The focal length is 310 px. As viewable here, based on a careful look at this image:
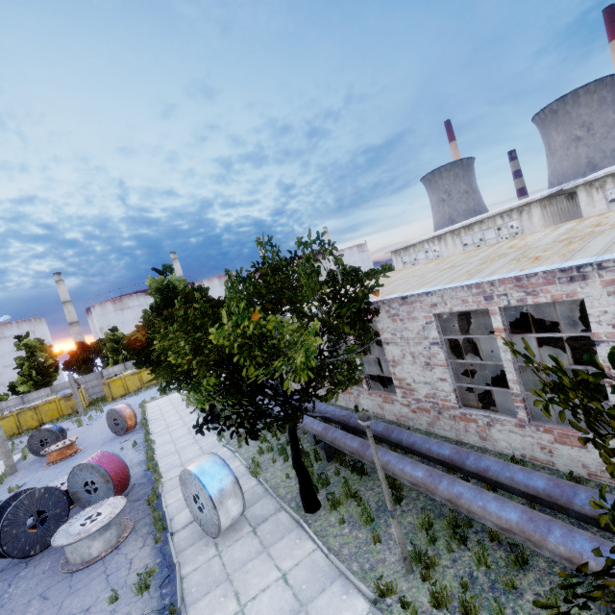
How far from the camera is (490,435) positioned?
9.00 metres

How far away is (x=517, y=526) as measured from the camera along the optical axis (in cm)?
525

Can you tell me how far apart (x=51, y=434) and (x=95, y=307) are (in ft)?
190

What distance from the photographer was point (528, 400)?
26.2 ft

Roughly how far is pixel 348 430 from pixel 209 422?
5.98 m

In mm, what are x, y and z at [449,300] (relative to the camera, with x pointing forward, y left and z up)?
(8922, -4112, 209)

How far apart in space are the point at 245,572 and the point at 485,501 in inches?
226

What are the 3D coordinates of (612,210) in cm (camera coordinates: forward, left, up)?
(975, -967, 306)

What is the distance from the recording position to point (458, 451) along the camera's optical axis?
7445 millimetres

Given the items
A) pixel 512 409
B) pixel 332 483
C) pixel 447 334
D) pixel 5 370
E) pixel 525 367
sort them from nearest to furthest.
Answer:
1. pixel 332 483
2. pixel 512 409
3. pixel 525 367
4. pixel 447 334
5. pixel 5 370

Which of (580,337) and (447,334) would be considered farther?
(447,334)

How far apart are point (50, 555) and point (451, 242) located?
3555cm

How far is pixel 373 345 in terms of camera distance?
17.3 meters

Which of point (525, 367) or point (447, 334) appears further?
point (447, 334)

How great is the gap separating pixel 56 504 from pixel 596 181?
35497 mm

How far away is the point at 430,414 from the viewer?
1077 centimetres

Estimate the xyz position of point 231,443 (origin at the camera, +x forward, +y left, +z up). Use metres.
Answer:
(15.02, 3.73, -6.64)

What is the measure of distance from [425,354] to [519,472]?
4367mm

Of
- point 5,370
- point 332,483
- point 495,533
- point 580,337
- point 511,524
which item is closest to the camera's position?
point 511,524

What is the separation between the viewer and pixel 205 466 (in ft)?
29.3

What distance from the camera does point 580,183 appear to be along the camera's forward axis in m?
22.2

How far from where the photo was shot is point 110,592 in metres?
7.57

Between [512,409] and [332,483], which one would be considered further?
[512,409]
